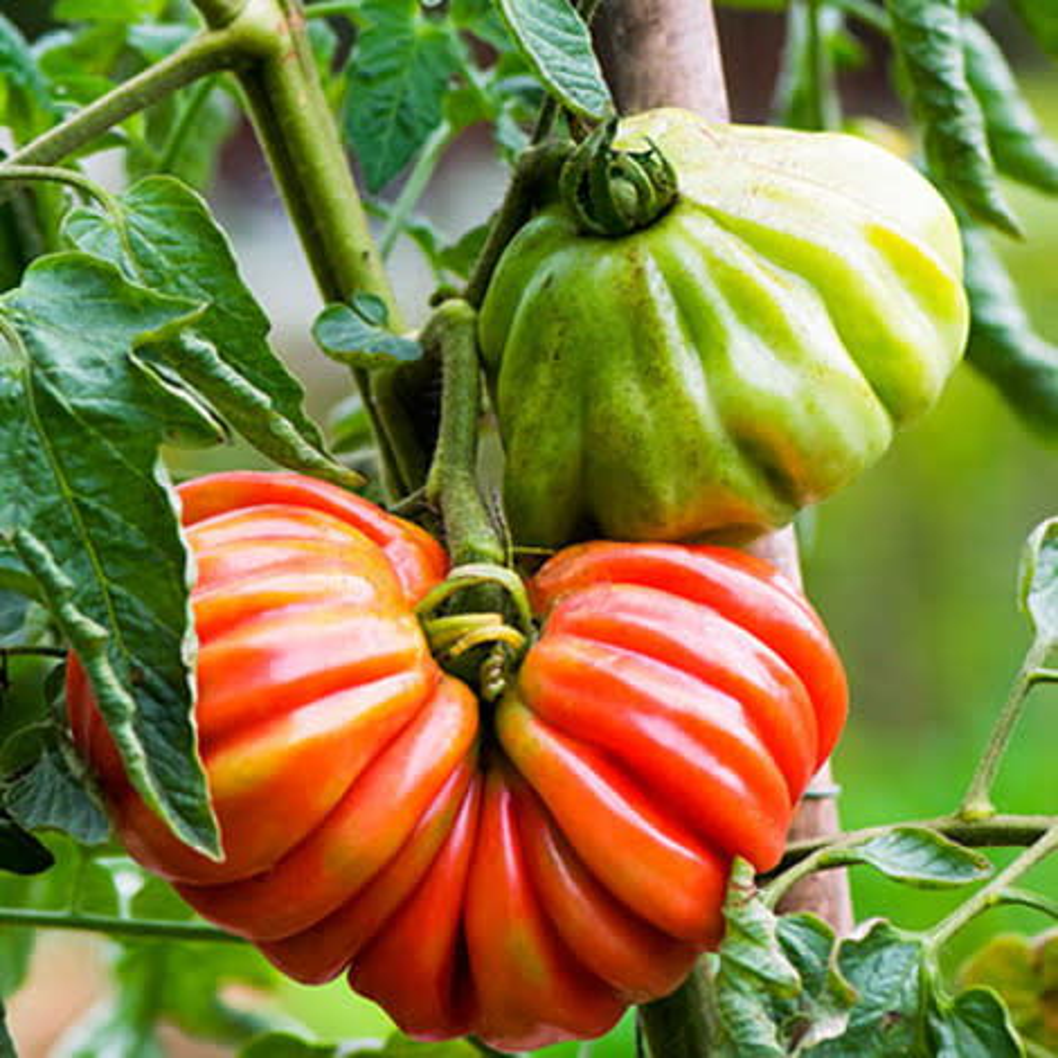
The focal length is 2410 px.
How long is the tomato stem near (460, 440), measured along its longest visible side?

4.0 cm, roughly.

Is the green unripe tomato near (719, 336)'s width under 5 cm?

no

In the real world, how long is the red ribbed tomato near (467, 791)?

Looks like 9.9 cm.

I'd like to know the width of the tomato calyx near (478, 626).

Around 1.5 cm across.

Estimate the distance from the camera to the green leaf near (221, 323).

That's 33.9 cm.

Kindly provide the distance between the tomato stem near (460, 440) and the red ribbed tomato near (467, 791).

5.7 cm or so.

